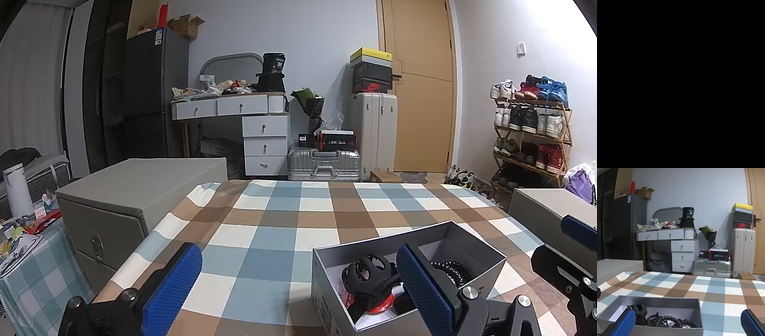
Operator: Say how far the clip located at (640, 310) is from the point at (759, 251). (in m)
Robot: 2.19 metres
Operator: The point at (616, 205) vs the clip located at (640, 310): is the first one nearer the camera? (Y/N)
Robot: N
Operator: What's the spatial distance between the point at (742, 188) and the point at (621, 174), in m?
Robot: 2.39 metres
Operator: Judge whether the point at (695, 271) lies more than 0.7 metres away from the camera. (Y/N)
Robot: Y
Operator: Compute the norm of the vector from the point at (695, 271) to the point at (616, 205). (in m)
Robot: 1.86 metres
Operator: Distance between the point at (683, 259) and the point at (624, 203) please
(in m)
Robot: 1.44 metres
